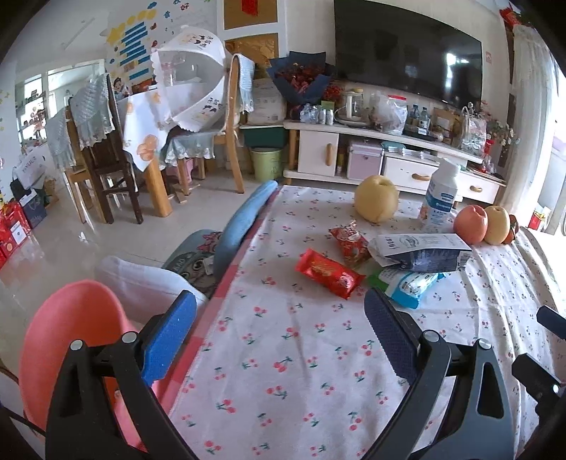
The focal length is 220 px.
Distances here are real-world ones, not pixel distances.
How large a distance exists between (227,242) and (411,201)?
15.51 inches

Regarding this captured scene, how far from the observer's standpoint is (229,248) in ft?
1.039

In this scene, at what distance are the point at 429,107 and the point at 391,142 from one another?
1.647 feet

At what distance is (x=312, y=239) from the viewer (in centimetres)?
32.2

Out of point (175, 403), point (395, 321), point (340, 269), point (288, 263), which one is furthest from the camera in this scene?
point (288, 263)

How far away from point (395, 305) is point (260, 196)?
28.6 centimetres

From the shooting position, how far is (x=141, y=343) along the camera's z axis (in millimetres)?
63

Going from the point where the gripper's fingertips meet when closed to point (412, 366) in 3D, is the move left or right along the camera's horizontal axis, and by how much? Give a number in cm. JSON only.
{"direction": "right", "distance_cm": 4.8}

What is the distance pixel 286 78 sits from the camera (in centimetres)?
108.4

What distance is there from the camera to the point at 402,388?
0.455 ft

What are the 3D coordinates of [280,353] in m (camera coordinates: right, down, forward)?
(0.000, 0.116, 0.183)

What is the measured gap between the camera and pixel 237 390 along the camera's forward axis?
0.497ft

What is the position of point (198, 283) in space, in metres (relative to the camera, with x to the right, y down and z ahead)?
(-0.199, 0.127, 0.494)

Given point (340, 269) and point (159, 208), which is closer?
point (340, 269)

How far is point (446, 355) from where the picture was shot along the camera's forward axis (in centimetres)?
5.1

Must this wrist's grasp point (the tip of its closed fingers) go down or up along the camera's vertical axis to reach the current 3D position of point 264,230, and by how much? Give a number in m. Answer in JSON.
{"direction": "up", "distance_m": 0.036}

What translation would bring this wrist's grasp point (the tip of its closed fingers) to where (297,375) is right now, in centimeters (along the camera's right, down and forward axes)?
(1.6, 9.5, 3.4)

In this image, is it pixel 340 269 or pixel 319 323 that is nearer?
pixel 319 323

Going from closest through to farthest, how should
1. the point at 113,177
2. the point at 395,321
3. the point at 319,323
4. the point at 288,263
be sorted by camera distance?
the point at 395,321
the point at 319,323
the point at 288,263
the point at 113,177

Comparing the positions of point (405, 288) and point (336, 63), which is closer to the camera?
point (405, 288)

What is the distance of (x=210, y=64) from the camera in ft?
2.860

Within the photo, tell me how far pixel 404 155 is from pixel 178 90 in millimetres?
1416

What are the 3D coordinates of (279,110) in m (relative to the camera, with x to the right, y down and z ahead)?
(-0.001, -0.796, 1.283)

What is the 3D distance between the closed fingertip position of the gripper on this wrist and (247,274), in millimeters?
142

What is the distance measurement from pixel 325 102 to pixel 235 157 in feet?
2.271

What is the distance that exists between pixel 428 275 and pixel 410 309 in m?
0.048

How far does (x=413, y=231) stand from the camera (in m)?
0.333
